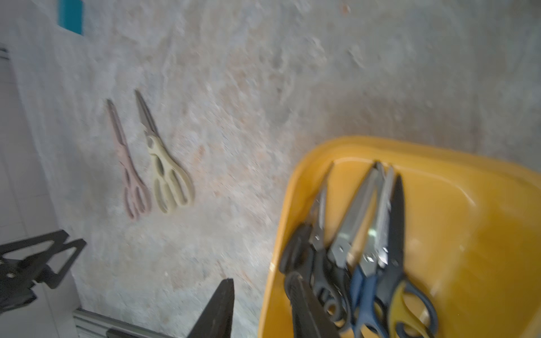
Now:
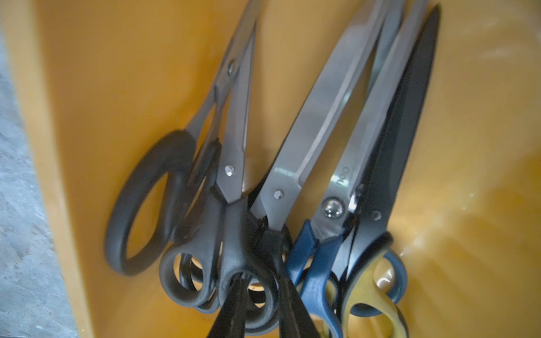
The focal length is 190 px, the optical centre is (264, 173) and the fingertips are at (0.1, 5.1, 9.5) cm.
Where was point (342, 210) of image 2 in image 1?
[374, 257]
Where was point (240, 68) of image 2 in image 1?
[320, 199]
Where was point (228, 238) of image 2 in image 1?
[319, 268]
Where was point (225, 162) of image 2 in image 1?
[316, 233]
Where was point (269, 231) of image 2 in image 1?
[337, 268]
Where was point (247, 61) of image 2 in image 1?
[323, 197]
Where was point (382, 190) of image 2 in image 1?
[395, 250]
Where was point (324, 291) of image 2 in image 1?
[372, 308]
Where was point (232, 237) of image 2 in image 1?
[320, 268]
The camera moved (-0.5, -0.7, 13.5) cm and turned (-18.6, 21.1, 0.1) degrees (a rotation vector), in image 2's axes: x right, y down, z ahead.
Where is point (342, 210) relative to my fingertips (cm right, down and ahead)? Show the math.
Same point in image 1: (374, 257)
Lens distortion: small
With the camera's turn undone = (374, 257) rotated by (18.6, -21.1, -0.1) degrees = (289, 184)
Shift in x = 289 − 342 = -53 px
Pixels from centre = 289 − 264 = 25 px
Depth = (focal length × move right − pixels from centre × move ahead) / shift = (190 × (-0.5) − 25 × 13.5) / (-53) = (-95 − 337.5) / (-53) = -432.5 / (-53) = 8.2 cm
Right of the camera = (x − centre x) × depth / focal length = (342 − 264) × 8.2 / 190 = 3.4 cm
Down from the camera = (y − centre y) × depth / focal length = (210 − 173) × 8.2 / 190 = 1.6 cm
Offset = (right, down, depth) − fingertips = (3.4, 1.6, 8.2) − (0.1, 5.1, 9.5) = (3.3, -3.5, -1.3) cm
Between the fingers? no
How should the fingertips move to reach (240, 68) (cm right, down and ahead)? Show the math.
Same point in image 1: (320, 199)
Lens distortion: small, but non-square pixels can throw off triangulation
Depth by eye ≈ 7.9 cm
Right of the camera ≈ -1.0 cm
Down from the camera ≈ -4.1 cm
Offset = (right, down, depth) − fingertips = (-1.0, -4.1, 7.9) − (0.1, 5.1, 9.5) = (-1.1, -9.2, -1.6) cm
Between the fingers? no
